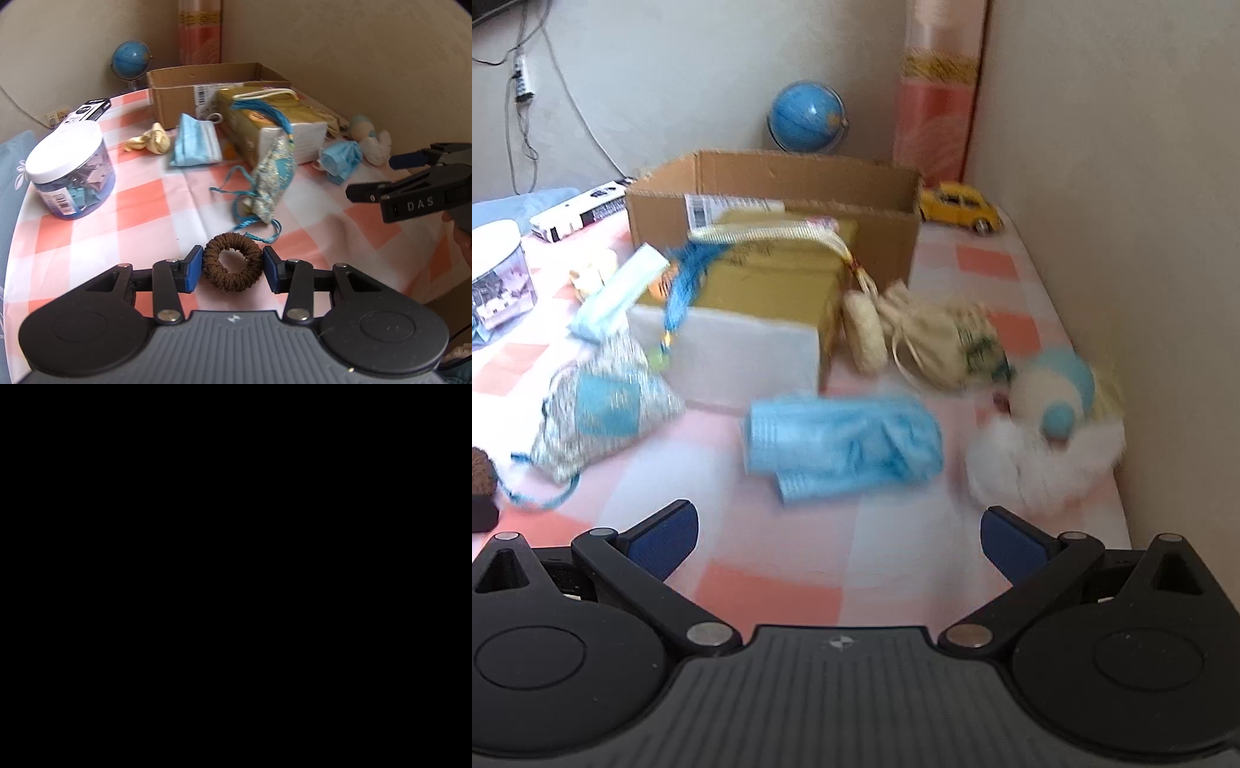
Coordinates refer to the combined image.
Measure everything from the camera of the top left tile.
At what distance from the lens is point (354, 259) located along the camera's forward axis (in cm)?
17.2

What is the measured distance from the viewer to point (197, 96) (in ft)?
0.948

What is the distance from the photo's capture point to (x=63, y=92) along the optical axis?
877 millimetres

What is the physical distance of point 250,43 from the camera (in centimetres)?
60.7

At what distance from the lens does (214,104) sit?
30.8 cm

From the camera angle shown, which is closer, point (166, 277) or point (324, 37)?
point (166, 277)

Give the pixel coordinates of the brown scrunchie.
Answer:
(232, 266)

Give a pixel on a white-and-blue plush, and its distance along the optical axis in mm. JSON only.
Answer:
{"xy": [369, 137], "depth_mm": 266}

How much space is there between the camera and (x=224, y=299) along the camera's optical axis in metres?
0.149

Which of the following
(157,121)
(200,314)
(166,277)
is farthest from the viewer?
(157,121)

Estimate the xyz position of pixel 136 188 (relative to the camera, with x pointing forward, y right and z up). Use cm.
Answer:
(22.9, -10.8, 1.1)

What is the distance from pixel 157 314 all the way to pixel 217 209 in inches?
6.02

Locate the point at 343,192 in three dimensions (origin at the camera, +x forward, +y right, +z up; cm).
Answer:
(23.5, 12.8, 0.8)

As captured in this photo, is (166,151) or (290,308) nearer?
(290,308)

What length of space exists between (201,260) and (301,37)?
0.542 m

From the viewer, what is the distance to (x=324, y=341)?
0.154 feet

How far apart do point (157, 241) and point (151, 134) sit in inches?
5.65

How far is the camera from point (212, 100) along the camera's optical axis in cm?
30.3

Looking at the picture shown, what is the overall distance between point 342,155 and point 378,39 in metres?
0.261

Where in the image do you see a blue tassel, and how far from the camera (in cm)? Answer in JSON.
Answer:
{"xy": [265, 111], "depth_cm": 22.7}

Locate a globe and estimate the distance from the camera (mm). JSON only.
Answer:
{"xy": [131, 60], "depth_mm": 828}
